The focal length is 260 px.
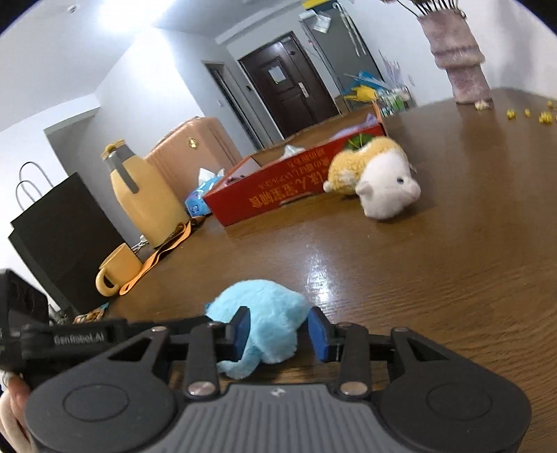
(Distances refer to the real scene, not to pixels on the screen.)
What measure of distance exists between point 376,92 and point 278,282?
245.4 cm

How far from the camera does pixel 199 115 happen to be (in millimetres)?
2538

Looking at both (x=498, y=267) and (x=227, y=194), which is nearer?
(x=498, y=267)

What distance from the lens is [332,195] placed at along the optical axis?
1.147 ft

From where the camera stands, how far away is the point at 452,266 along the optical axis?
15.6 centimetres

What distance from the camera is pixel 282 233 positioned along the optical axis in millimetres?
332

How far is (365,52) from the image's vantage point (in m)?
2.128

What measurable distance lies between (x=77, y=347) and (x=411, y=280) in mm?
217

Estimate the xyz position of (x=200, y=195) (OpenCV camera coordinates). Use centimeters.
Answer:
(-19.2, -13.5, 59.7)

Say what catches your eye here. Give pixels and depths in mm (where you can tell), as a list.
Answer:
- blue plush [261,314]
- orange-and-white hamster plush [376,178]: 226 mm
- red cardboard box [279,195]: 395 mm
- orange strap [164,251]: 569 mm
- black bag [59,237]: 455 mm
- yellow thermos [146,195]: 587 mm

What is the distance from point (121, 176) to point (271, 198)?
0.394 meters

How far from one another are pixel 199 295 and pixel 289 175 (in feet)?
0.685

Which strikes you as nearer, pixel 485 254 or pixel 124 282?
pixel 485 254

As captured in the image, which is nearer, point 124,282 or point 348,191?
point 348,191

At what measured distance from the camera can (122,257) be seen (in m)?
0.529

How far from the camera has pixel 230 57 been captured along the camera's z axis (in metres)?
3.694

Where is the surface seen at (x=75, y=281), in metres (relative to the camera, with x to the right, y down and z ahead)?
(-0.488, 0.070, 0.472)

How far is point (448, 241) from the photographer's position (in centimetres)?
17.5
